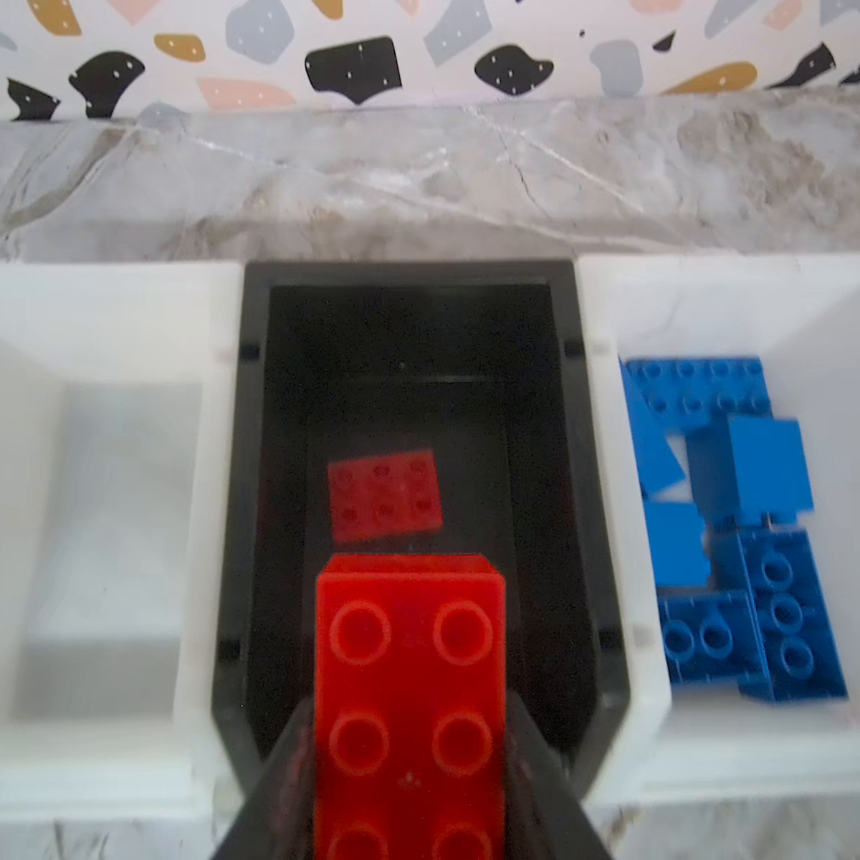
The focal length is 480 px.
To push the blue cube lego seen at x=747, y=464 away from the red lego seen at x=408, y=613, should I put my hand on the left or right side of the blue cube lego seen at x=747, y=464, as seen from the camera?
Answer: Left
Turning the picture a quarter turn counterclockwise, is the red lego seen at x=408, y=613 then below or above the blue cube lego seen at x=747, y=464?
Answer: Below
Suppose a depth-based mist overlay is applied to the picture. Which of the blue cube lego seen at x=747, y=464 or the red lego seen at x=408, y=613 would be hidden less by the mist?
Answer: The red lego
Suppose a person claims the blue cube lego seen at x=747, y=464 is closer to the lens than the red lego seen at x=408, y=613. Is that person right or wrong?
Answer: Wrong
